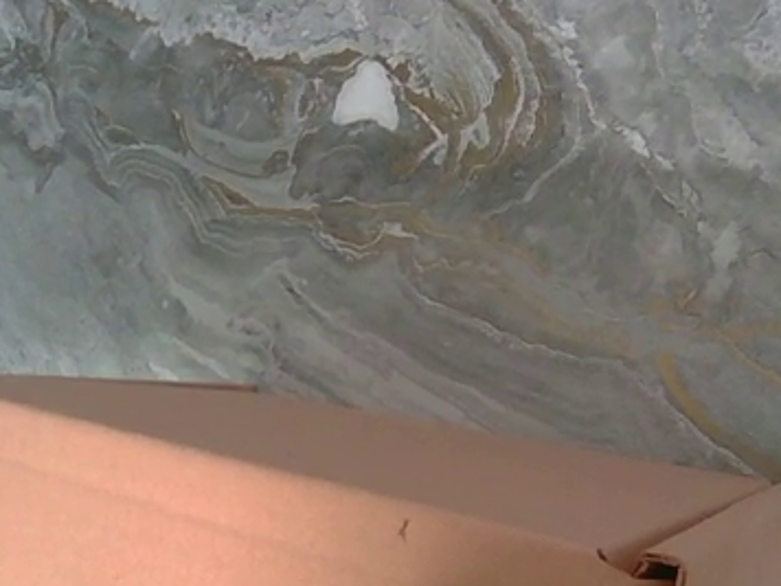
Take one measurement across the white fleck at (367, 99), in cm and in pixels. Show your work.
Physical size ~ 1.6 cm
Opposite edges: (365, 121), (372, 62)
Apparent size = sqrt((372 - 365)**2 + (121 - 62)**2) = 59 px
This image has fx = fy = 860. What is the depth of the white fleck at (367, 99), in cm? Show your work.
Distance from the camera = focal length * physical size / apparent size = 860 * 1.6 / 59 = 23.3 cm
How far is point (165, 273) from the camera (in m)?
0.258
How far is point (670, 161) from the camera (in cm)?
19.0
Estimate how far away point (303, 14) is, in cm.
23.6
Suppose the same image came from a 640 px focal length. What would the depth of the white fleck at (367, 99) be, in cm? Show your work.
Distance from the camera = focal length * physical size / apparent size = 640 * 1.6 / 59 = 17.4 cm
